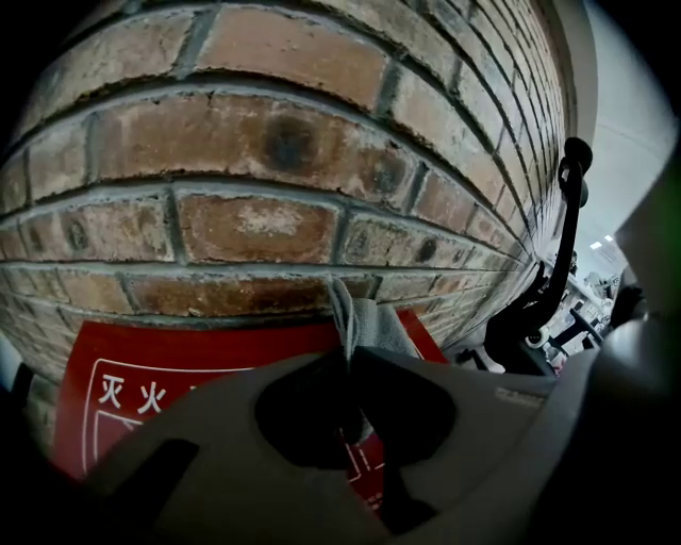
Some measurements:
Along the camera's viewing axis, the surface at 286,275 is 129 mm out.
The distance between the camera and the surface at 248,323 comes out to 141 mm.
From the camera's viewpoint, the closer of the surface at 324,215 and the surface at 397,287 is the surface at 324,215.
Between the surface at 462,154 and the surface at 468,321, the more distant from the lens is the surface at 468,321.
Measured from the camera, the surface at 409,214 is 140 mm away.
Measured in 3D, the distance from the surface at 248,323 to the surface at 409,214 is 187 mm.
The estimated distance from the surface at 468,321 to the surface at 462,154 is 850 mm.
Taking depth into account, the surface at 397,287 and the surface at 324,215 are 139 mm apart.
